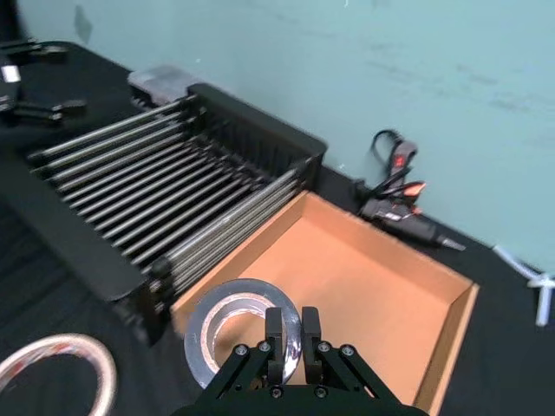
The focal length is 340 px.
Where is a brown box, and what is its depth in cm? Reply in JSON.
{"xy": [388, 301], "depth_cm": 34.8}
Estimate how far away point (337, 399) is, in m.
0.118
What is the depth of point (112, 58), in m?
0.727
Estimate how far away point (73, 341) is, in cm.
27.2
